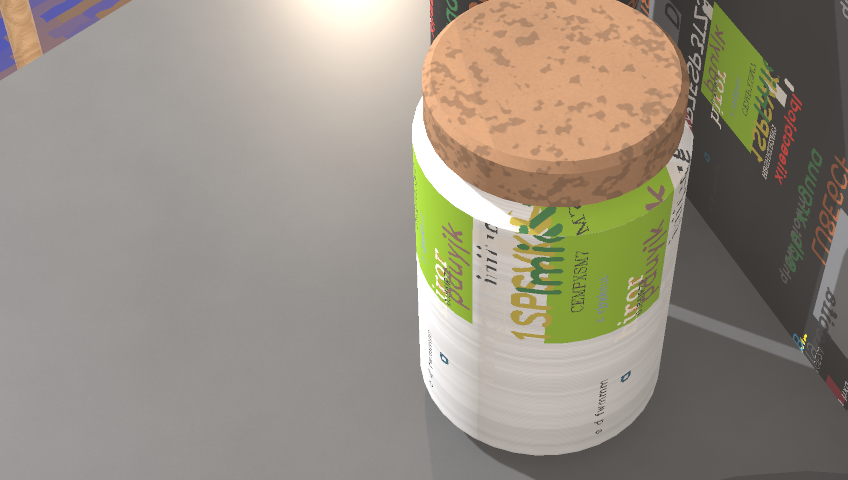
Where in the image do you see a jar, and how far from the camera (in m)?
(548, 218), 0.370 m

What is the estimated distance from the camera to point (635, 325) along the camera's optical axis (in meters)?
0.408

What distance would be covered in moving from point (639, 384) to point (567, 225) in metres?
0.080

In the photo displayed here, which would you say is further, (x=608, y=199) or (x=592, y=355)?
(x=592, y=355)

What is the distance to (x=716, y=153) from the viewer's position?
478 millimetres

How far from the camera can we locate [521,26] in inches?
15.28

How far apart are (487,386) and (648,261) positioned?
59 mm

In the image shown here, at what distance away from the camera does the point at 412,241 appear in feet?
1.636

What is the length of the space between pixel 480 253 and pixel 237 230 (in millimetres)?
140

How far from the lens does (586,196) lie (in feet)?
1.199

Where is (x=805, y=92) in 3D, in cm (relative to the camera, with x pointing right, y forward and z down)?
(9.9, 41.8, -3.8)

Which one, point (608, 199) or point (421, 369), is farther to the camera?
point (421, 369)

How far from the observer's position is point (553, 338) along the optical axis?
15.75 inches

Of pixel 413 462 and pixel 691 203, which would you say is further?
pixel 691 203

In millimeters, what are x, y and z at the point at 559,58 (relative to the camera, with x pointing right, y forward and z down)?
(32, 381, -43)

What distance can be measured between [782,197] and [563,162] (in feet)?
0.369

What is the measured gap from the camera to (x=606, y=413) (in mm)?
432

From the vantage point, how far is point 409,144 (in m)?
0.526
